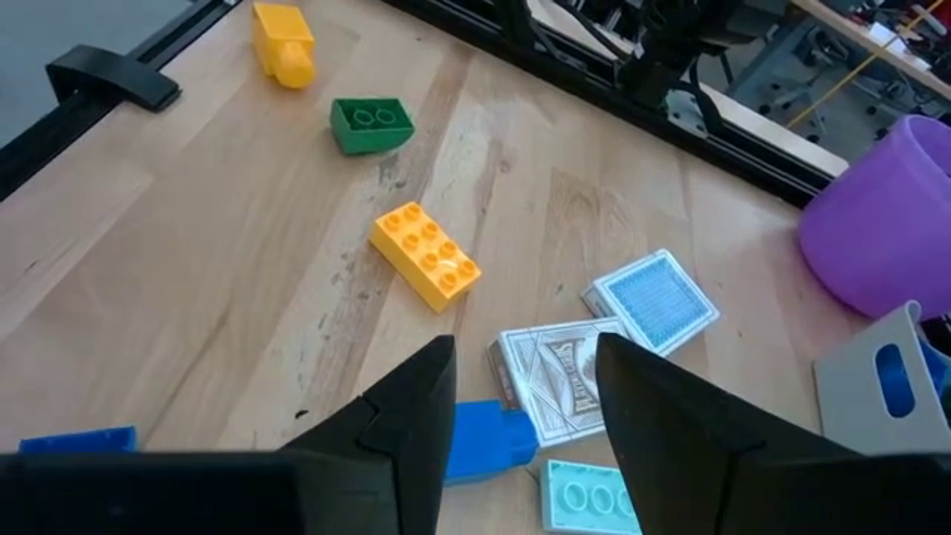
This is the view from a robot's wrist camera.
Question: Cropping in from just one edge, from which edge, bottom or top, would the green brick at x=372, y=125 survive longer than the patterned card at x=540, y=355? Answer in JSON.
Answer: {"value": "bottom"}

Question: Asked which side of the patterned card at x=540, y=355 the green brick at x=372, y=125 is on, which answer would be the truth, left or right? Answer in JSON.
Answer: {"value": "left"}

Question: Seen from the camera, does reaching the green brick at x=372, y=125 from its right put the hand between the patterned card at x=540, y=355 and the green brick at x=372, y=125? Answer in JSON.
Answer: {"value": "yes"}

